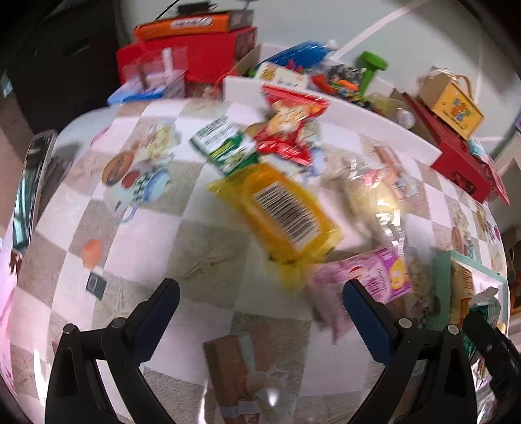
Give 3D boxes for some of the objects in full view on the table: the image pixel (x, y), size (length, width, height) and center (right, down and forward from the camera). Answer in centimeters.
1. yellow snack package: [296, 233], [11.5, 5.0, 4.8], [0.7, -0.1, 15.5] cm

